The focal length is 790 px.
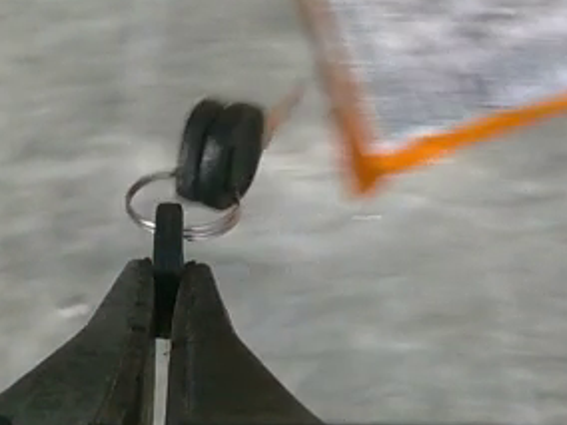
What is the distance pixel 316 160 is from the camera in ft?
0.95

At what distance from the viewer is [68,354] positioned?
0.09 meters

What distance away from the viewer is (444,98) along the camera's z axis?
0.23 metres

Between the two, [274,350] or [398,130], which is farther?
[274,350]

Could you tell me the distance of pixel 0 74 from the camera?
33.1cm

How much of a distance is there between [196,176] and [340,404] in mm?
194

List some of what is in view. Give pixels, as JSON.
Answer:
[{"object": "ring", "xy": [184, 204]}]

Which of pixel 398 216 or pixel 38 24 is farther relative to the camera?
pixel 38 24

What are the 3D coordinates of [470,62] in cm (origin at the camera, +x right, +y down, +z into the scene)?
(5.1, -4.2, 22.3)

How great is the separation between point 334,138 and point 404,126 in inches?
1.97

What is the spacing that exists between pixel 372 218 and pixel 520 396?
0.08 m

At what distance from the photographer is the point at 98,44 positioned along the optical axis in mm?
306

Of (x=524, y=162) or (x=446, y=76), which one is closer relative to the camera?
(x=446, y=76)

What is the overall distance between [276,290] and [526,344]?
0.10 metres

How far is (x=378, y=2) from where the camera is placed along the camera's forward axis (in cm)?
22.4

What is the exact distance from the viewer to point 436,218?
0.28 metres

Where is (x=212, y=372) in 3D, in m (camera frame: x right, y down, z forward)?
(-0.008, 0.018, 0.090)

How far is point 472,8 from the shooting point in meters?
0.22
